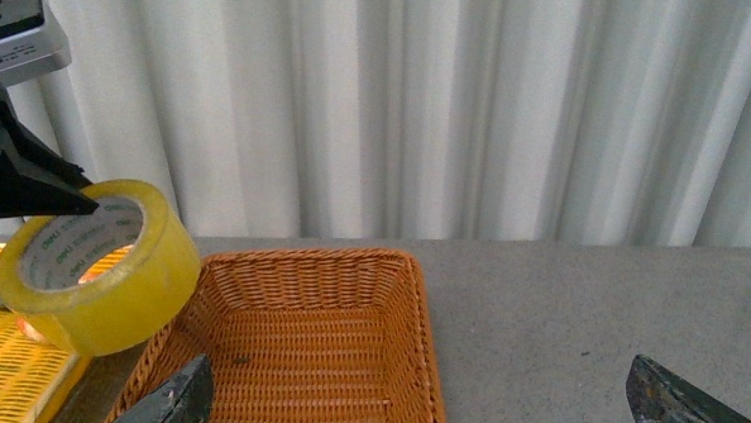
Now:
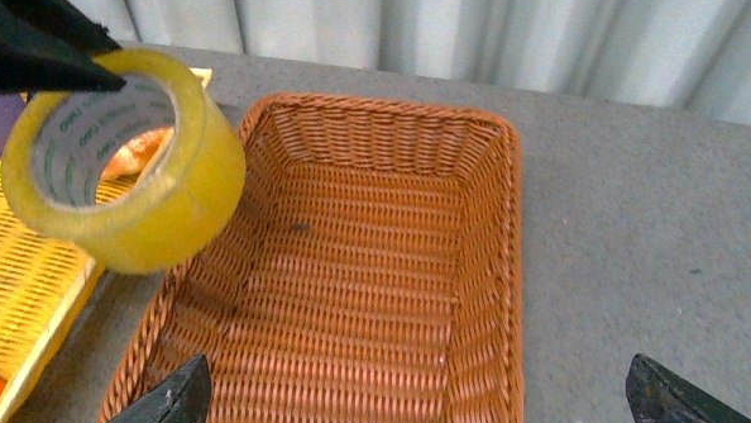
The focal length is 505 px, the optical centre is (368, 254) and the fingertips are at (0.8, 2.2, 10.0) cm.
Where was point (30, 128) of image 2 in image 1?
[18, 247]
